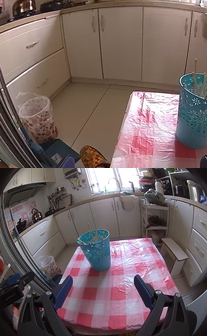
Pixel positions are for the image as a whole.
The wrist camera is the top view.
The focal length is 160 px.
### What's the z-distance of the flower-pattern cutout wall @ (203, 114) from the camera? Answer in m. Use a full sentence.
The z-distance from the camera to the flower-pattern cutout wall @ (203, 114) is 0.261 m.

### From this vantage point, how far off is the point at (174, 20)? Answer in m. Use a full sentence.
Along the camera's viewing axis, the point at (174, 20) is 1.034 m out.

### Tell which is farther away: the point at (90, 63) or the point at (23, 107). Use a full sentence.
Between the point at (90, 63) and the point at (23, 107), the object deeper in the scene is the point at (90, 63).

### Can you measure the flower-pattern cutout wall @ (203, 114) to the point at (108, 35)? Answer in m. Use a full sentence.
The estimated distance from the point at (108, 35) to the flower-pattern cutout wall @ (203, 114) is 1.152 m.

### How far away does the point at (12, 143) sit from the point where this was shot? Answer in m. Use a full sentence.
Looking through the camera, the point at (12, 143) is about 0.423 m away.

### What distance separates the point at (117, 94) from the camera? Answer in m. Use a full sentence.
The depth of the point at (117, 94) is 1.387 m.

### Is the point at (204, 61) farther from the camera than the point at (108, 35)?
no

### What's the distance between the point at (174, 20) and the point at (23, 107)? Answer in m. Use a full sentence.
The distance from the point at (174, 20) to the point at (23, 107) is 1.226 m.

